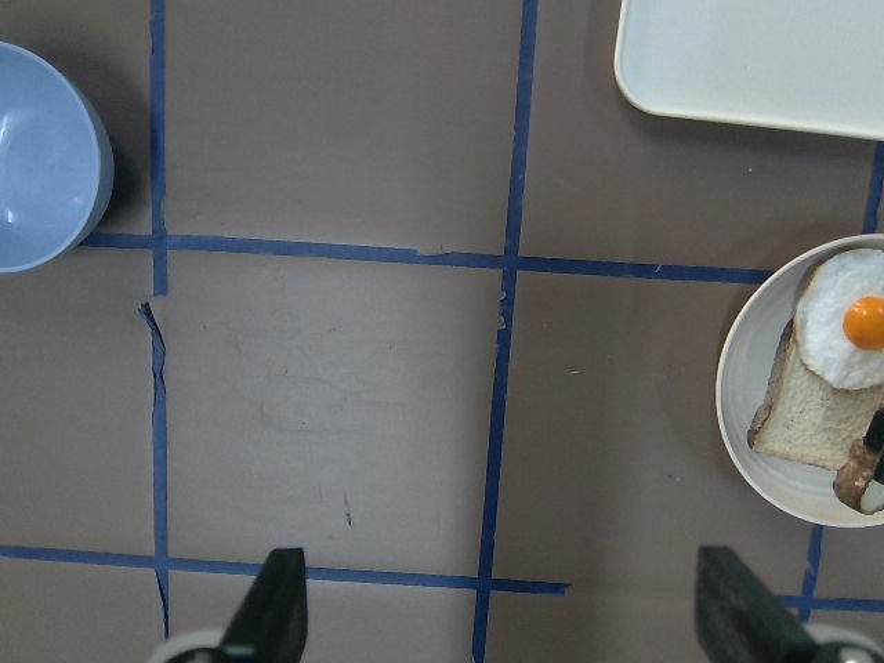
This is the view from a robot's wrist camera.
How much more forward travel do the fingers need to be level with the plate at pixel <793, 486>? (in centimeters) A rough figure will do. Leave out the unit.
28
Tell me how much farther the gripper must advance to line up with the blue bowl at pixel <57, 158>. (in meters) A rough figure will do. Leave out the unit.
0.28
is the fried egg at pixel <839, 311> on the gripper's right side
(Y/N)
Y.
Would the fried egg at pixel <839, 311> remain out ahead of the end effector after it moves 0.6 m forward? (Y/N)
N.
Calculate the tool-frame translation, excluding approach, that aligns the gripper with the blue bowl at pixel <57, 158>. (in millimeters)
left 270 and up 143
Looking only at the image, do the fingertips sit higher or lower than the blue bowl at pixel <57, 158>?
Lower.
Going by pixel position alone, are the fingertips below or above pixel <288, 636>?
Above.
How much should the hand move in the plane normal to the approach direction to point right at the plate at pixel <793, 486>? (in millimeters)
right 226 and down 80
